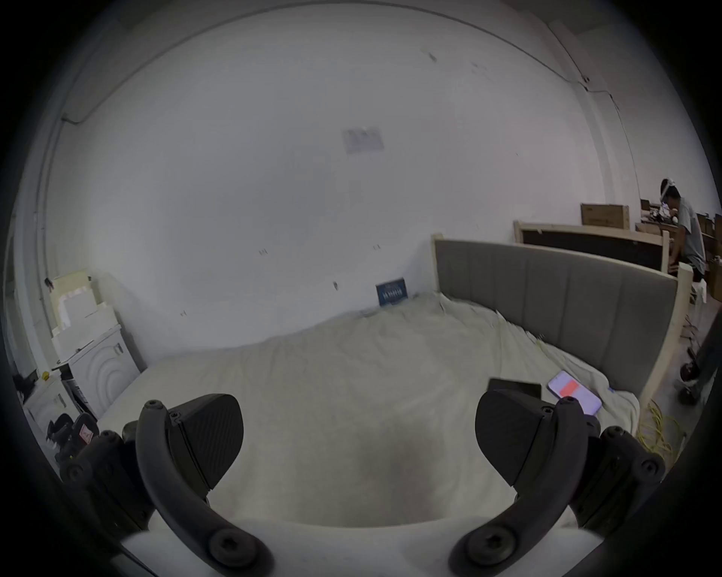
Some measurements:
(1) What's the range from the camera to the surface at 361,214 (cm)? Number only.
Solution: 112
(2) Report the depth value at the surface at 343,395. [cm] Number only.
Solution: 58
(3) How far is the surface at 276,446 from where the picture was taken (cm)? Number only.
Solution: 42
